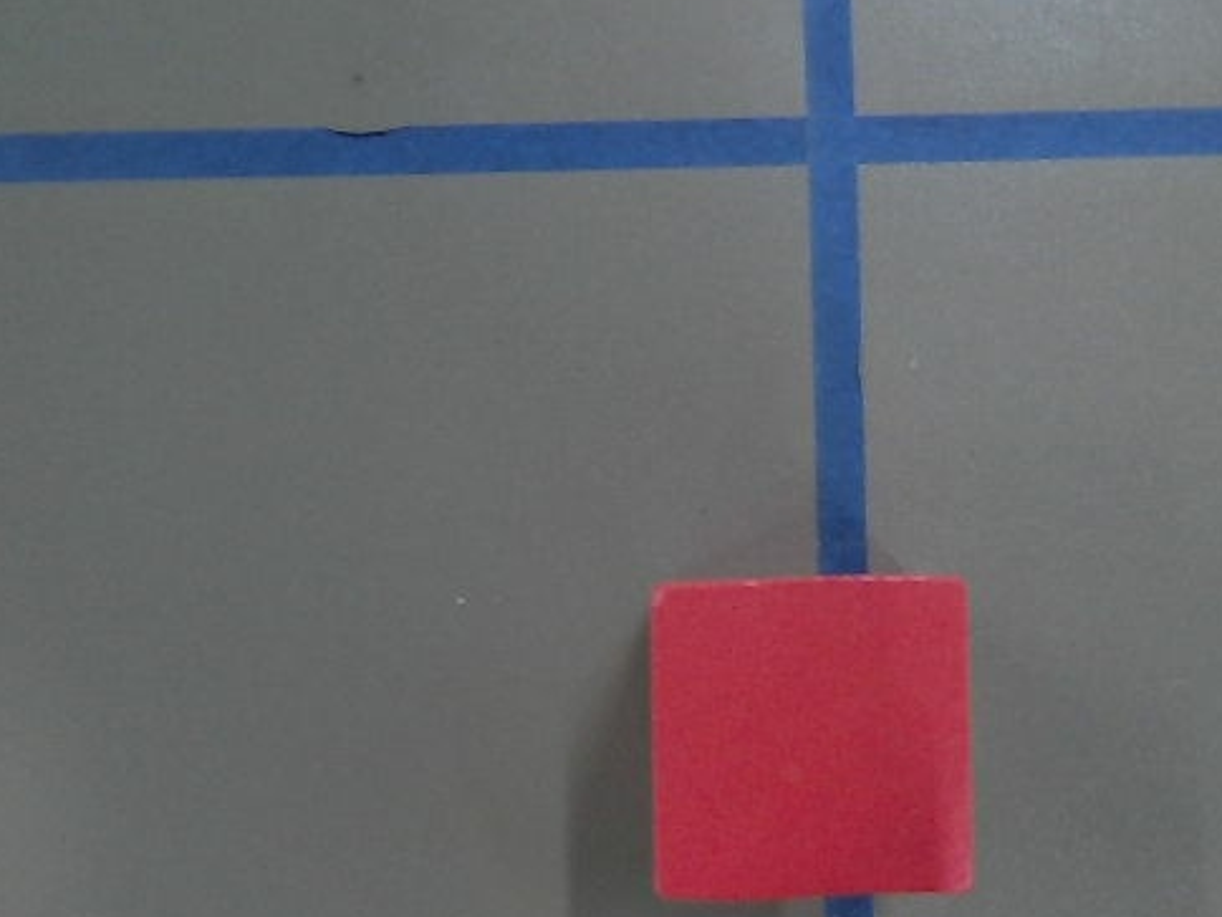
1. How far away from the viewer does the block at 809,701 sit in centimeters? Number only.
18
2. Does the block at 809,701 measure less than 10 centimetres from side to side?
yes
